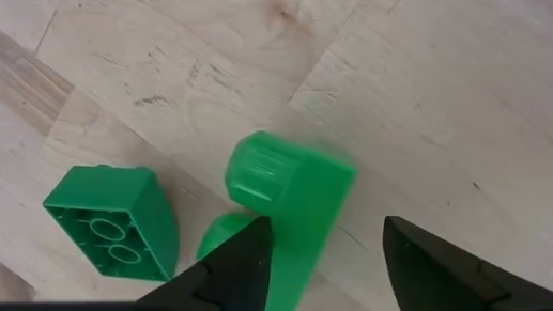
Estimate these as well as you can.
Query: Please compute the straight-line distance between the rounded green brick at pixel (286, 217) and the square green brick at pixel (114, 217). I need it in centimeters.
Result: ~6.2 centimeters
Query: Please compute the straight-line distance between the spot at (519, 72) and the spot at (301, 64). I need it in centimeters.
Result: ~8.1 centimeters
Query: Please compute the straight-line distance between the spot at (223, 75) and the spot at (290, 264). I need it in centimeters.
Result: ~7.7 centimeters
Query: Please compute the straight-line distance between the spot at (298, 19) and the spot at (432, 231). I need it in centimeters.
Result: ~9.9 centimeters
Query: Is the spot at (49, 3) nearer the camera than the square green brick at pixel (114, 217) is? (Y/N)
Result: N
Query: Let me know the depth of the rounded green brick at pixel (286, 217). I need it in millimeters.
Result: It's 112 millimeters away.
